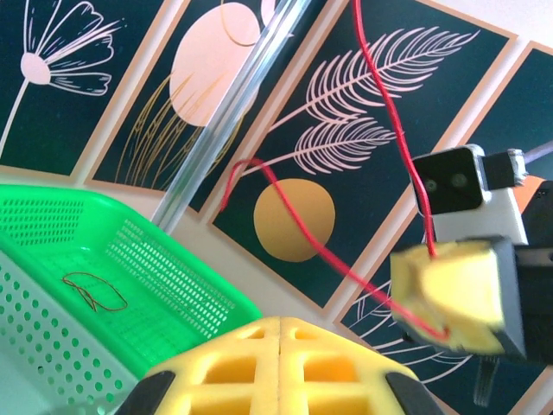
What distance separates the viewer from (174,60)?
0.579 metres

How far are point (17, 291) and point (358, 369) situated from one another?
1.270 ft

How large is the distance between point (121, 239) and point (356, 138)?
481mm

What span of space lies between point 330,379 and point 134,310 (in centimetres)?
51.0

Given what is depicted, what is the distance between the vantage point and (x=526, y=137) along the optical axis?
1.943 feet

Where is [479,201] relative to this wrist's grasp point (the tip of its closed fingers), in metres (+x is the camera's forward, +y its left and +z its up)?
(0.119, -0.126, 0.039)

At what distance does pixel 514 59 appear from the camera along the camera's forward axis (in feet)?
1.977

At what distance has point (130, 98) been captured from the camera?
552 mm

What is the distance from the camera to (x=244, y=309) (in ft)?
1.734

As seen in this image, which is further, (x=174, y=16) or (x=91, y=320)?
(x=174, y=16)

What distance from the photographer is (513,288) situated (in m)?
0.165

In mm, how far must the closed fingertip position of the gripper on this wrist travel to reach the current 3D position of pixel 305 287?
629

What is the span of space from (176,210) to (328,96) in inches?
16.79

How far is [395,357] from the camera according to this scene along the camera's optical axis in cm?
64.2

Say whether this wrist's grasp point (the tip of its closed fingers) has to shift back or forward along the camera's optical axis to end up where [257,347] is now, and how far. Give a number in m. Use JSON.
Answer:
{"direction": "back", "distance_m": 0.020}

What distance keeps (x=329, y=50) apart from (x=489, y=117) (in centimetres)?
33.7

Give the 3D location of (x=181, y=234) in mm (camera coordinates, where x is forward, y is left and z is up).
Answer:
(808, 220, -60)

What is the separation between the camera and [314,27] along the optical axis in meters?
0.729

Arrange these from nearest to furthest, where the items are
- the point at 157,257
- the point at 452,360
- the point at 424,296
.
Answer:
the point at 424,296 < the point at 157,257 < the point at 452,360

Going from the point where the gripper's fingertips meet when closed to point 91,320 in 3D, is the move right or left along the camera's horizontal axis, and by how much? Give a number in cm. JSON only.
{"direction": "left", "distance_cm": 17.2}

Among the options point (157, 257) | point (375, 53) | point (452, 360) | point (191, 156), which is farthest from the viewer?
point (191, 156)

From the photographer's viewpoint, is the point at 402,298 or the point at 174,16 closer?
the point at 402,298

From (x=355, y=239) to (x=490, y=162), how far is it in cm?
47.8

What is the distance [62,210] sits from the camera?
0.519 m

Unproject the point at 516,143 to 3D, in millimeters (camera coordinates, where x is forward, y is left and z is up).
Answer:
(597, -426, 115)

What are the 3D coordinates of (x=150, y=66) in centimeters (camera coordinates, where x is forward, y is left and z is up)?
(54.9, 20.0, 23.1)

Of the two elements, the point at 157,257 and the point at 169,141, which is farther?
the point at 169,141
